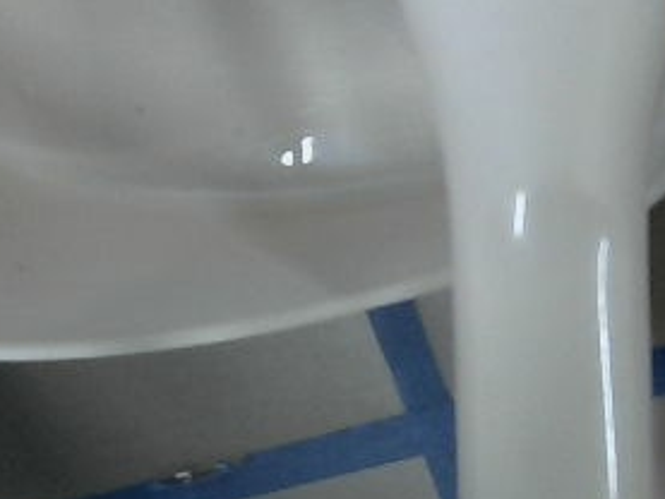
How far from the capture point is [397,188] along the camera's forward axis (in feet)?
0.648

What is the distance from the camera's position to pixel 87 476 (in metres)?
0.249

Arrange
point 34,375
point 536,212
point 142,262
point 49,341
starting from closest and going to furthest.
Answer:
point 536,212, point 49,341, point 142,262, point 34,375

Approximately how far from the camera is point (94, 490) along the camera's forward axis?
250mm

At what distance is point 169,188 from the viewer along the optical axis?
0.217 meters

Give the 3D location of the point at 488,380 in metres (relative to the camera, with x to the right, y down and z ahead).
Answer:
(0.018, 0.015, 0.129)

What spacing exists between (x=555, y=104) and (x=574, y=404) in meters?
0.034

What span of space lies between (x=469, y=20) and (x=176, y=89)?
9.6 centimetres

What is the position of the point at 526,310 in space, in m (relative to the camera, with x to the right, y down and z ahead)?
(0.022, 0.007, 0.126)

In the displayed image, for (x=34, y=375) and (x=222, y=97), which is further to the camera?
(x=34, y=375)

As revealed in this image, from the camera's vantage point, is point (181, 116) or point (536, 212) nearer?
point (536, 212)

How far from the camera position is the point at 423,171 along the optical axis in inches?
7.74

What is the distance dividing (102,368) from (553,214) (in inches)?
5.47

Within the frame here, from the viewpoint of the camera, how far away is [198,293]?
0.189 meters

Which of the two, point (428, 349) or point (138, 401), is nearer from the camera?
point (428, 349)

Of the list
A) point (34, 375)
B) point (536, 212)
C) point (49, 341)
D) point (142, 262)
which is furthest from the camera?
point (34, 375)

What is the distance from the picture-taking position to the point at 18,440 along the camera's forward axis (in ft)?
0.826

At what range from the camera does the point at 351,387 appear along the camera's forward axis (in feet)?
0.733

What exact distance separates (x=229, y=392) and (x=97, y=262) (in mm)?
44

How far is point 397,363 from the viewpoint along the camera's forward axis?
0.219 meters

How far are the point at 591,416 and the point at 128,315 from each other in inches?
3.39

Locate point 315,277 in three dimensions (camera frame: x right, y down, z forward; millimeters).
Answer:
(-3, 5, 191)
